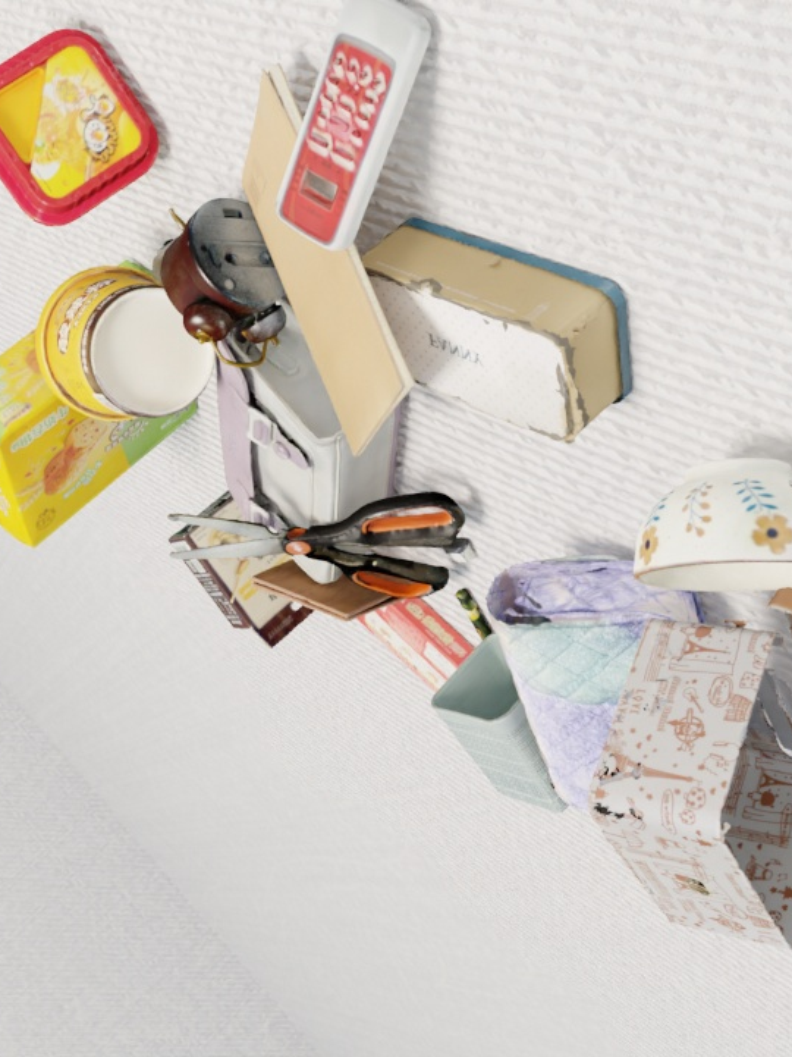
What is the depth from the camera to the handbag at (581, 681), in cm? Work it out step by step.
Opposite edges: (689, 593), (562, 800)
True size parallel to the image plane ≈ 16.4 cm
Size in the image = √((689 − 562)² + (800 − 593)²) = 243 px
Focal length ≈ 1350 px
Depth = focal length × true size / size in the image = 1350 × 16.4 / 243 = 91.1 cm
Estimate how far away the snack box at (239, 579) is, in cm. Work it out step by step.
Opposite edges: (197, 513), (284, 638)
True size parallel to the image plane ≈ 13.5 cm
Size in the image = √((284 − 197)² + (638 − 513)²) = 152 px
Depth = focal length × true size / size in the image = 1350 × 13.5 / 152 = 119.9 cm
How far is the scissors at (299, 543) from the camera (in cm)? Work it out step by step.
Opposite edges: (172, 554), (462, 528)
True size parallel to the image plane ≈ 21.9 cm
Size in the image = √((462 − 172)² + (554 − 528)²) = 291 px
Depth = focal length × true size / size in the image = 1350 × 21.9 / 291 = 101.6 cm
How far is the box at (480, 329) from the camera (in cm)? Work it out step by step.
Opposite edges: (369, 278), (631, 367)
True size parallel to the image plane ≈ 16.4 cm
Size in the image = √((631 − 369)² + (367 − 278)²) = 277 px
Depth = focal length × true size / size in the image = 1350 × 16.4 / 277 = 79.9 cm
